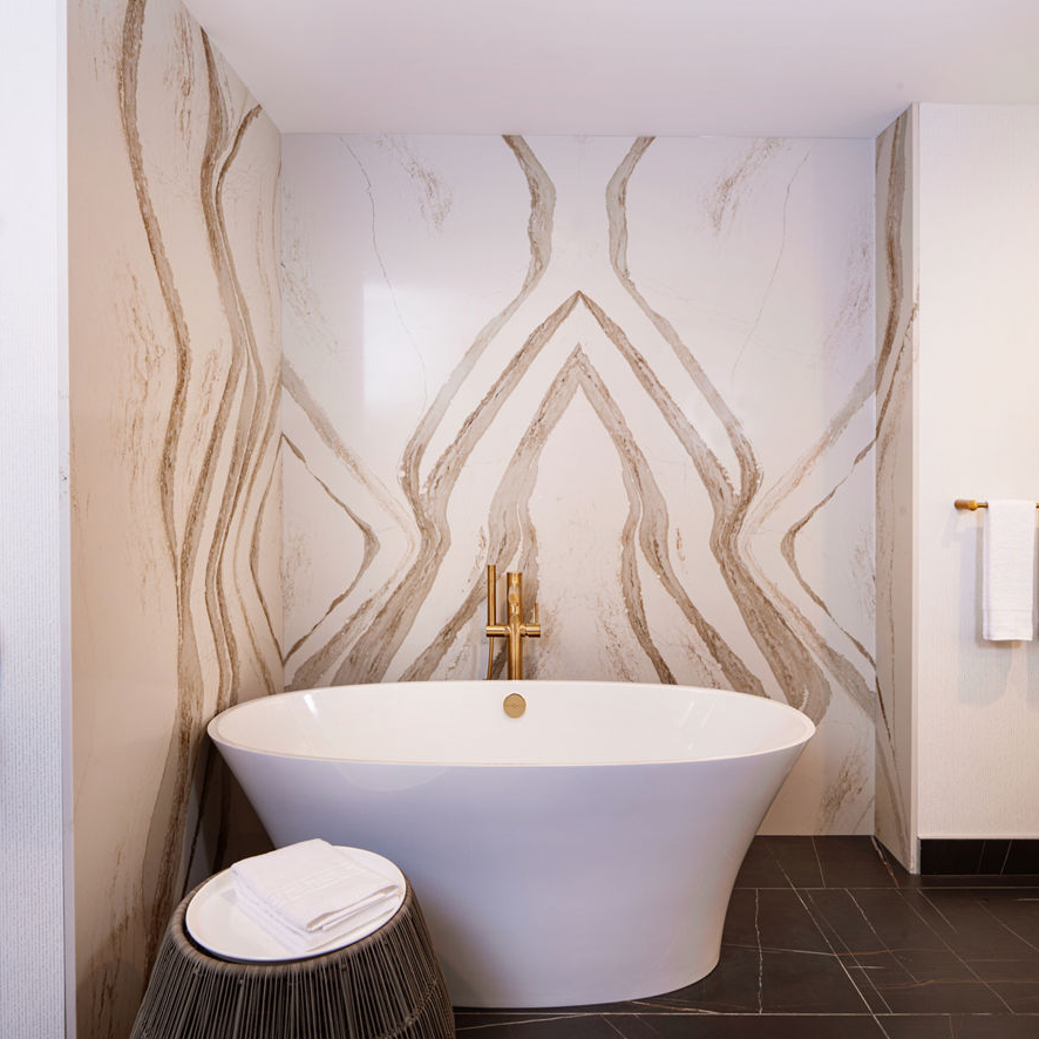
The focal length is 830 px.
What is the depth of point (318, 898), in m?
1.391
